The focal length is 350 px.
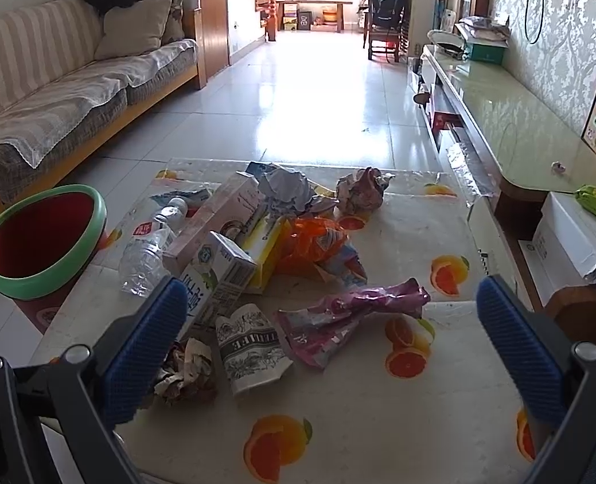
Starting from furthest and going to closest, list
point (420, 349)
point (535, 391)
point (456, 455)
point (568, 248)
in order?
point (568, 248) → point (420, 349) → point (456, 455) → point (535, 391)

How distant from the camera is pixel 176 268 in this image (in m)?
0.351

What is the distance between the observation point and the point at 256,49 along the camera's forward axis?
3297 mm

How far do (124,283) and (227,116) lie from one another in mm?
1712

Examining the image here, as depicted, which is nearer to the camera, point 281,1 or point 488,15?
point 488,15

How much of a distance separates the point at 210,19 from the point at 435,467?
2817 millimetres

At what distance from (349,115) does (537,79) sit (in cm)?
106.3

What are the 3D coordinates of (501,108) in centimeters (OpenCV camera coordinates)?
(68.1, -42.7, 97.4)

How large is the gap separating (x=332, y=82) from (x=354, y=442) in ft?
8.118

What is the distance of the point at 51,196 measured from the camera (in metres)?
0.523

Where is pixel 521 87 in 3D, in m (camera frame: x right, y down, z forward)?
(0.943, -0.622, 1.166)

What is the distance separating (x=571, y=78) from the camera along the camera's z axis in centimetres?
84.8

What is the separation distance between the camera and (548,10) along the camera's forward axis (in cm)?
89.7

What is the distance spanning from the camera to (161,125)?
1.836m

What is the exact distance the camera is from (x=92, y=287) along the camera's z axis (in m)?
0.407

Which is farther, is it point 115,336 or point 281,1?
point 281,1

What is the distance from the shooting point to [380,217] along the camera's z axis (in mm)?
507

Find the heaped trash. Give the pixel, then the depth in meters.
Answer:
(272,254), 0.386 meters
